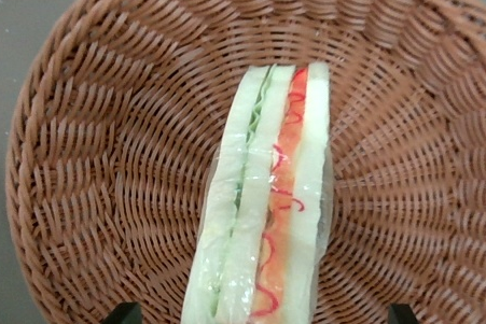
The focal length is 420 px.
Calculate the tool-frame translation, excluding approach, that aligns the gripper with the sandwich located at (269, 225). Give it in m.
Right: 0.000 m, up: 0.032 m.
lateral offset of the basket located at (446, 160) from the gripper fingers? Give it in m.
Right: 0.102 m.
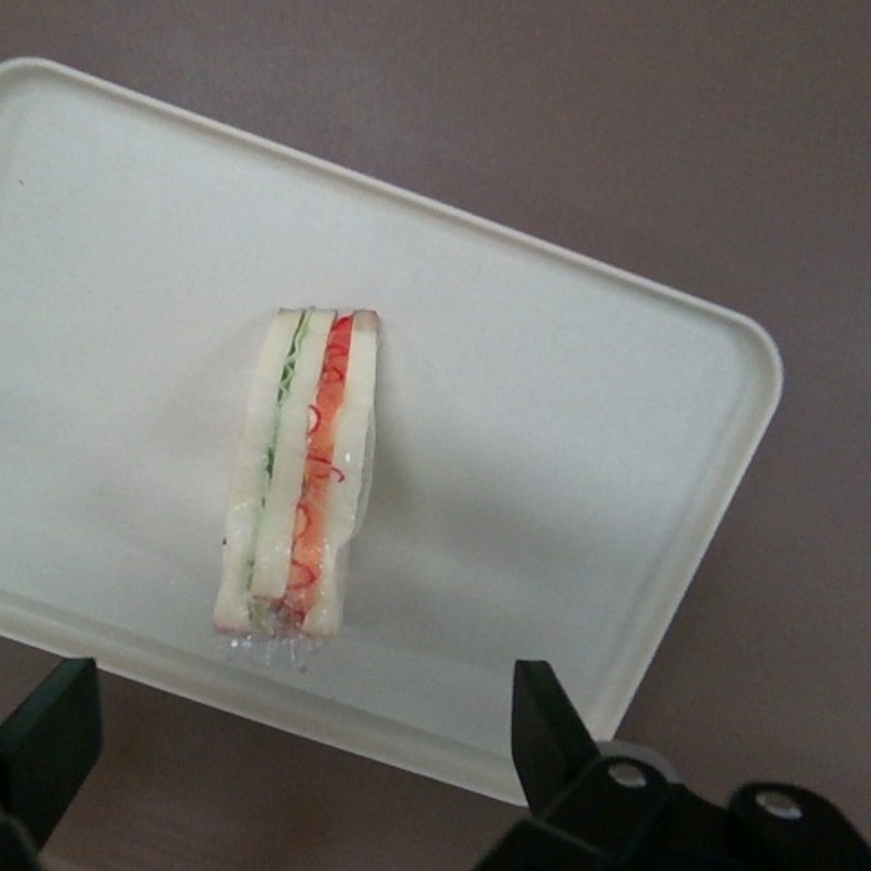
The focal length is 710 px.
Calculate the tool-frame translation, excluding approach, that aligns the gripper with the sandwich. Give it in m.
Left: 0.012 m, up: 0.018 m.
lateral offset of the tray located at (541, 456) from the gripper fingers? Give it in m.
Right: 0.095 m.
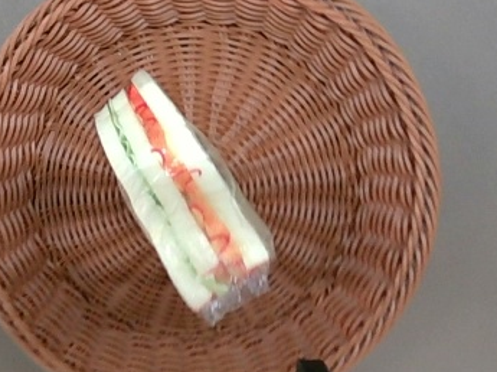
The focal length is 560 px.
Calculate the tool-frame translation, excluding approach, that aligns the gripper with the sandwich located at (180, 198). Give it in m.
Right: 0.015 m, up: 0.026 m.
